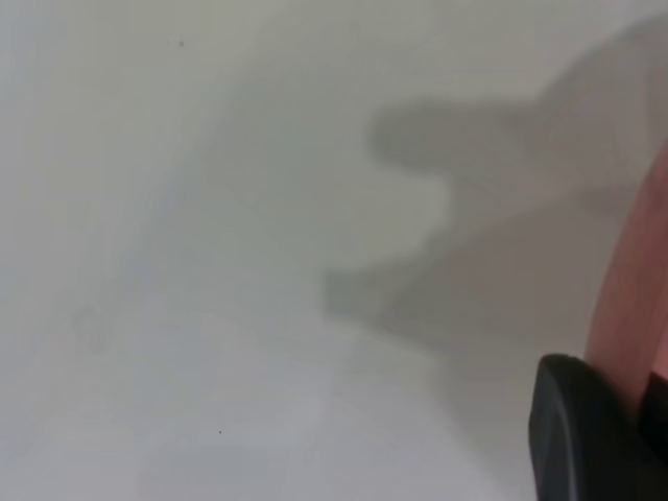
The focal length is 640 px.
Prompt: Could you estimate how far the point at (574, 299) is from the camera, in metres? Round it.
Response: ~0.30 m

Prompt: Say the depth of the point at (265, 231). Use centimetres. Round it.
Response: ~32 cm

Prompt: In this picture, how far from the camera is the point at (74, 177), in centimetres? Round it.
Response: ~33 cm

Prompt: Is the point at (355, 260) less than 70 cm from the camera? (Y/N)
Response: Y

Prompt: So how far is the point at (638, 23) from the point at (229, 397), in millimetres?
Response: ~261 mm

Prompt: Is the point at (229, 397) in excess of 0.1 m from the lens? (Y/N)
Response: Y

